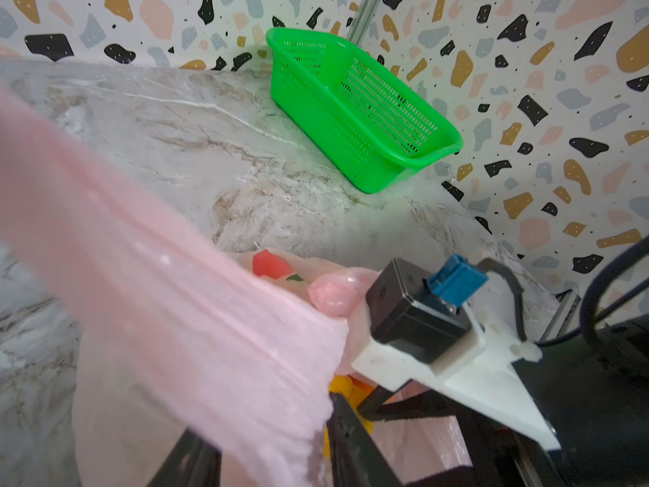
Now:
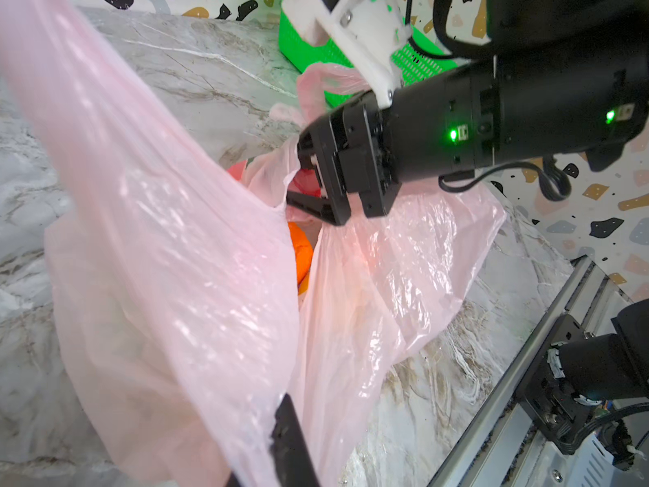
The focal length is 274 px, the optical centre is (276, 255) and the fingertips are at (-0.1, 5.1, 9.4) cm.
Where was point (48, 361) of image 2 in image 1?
[37, 422]
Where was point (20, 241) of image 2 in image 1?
[16, 297]
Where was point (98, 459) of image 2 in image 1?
out of view
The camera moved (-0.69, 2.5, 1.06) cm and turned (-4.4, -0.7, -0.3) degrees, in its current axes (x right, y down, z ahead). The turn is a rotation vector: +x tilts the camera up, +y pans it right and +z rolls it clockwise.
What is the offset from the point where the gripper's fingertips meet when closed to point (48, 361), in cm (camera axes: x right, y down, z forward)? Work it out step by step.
Match in image 1: (37, 422)
Lens distortion: small, but non-square pixels can throw off triangulation
Estimated depth ≈ 20.0 cm
Right of the camera ≈ -16.7 cm
Down from the camera ≈ 7.2 cm
Offset = (right, down, depth) - fingertips = (-16.7, 7.2, 20.0) - (-0.1, 5.1, 9.4) = (-16.6, 2.1, 10.6) cm
Between the fingers? no
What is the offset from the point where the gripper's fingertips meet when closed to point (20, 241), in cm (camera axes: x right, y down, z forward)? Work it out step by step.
Match in image 1: (16, 297)
Lens distortion: small, but non-square pixels can throw off triangulation
Estimated depth ≈ 23.2 cm
Right of the camera = (x - centre x) · depth / focal length = (20 - 276) · 23.2 / 274 = -21.7 cm
Down from the camera = (y - centre y) · depth / focal length = (241 - 255) · 23.2 / 274 = -1.2 cm
Offset = (right, down, depth) - fingertips = (-21.7, -1.2, 23.2) - (-0.1, 5.1, 9.4) = (-21.6, -6.3, 13.8) cm
Between the fingers? no
